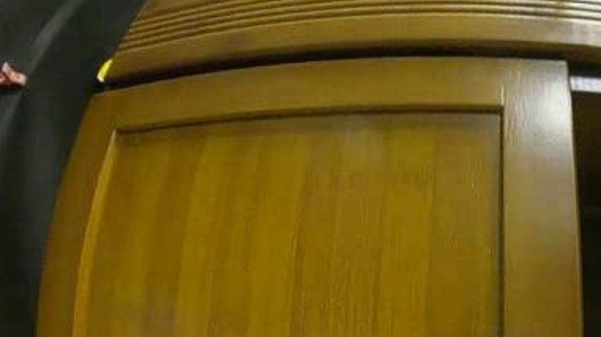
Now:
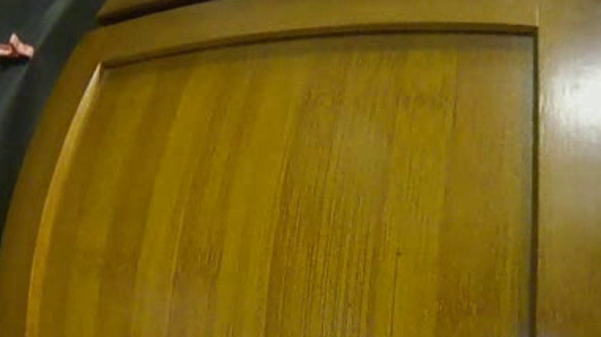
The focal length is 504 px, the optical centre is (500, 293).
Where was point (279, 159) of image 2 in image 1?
[289, 229]
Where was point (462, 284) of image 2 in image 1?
[444, 332]
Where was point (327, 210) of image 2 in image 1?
[332, 273]
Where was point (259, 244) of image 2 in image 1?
[278, 301]
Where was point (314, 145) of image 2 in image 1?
[318, 217]
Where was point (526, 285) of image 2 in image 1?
[493, 332]
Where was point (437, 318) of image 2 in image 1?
out of view
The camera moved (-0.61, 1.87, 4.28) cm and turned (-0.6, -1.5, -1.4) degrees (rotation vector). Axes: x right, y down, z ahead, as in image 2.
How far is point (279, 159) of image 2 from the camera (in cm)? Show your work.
Same point in image 1: (289, 229)
Lens distortion: too large to triangulate
Depth ≈ 16.4 cm
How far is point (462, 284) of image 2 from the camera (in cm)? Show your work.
Same point in image 1: (444, 332)
Lens distortion: too large to triangulate
Depth ≈ 16.0 cm
